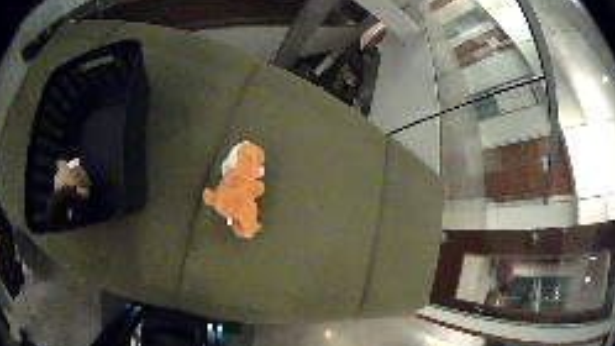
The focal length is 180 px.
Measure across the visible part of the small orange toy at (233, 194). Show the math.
Physical size ≈ 17.9 cm
Edge pixels: (233, 149), (233, 231)
Size in the image = 231 − 149 = 82 px
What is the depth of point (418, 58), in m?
2.858
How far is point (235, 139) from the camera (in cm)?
44.0
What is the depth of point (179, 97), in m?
0.371
